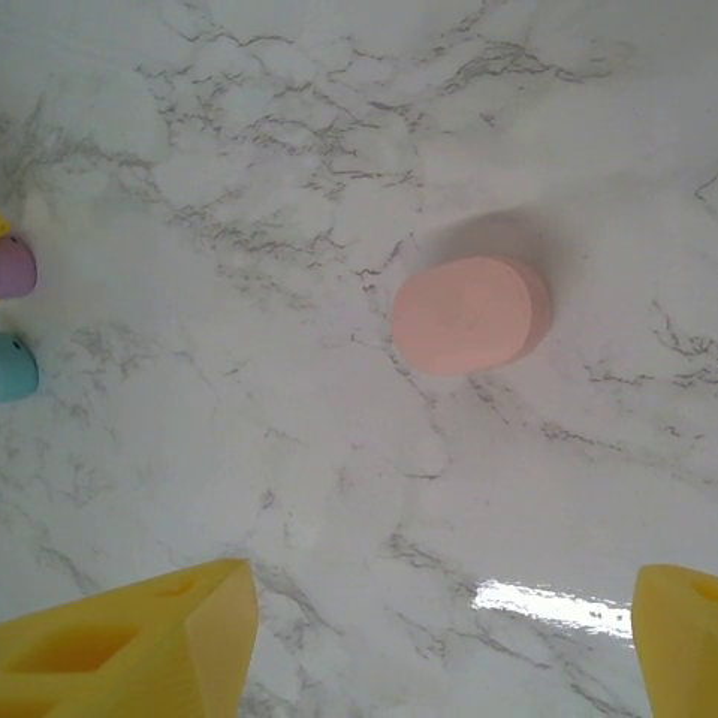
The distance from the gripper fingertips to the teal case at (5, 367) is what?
Around 0.448 metres to the teal case at (5, 367).
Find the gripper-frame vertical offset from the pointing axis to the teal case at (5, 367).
You'd move 0.111 metres down.
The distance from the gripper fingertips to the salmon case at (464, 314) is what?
Around 0.126 metres to the salmon case at (464, 314).
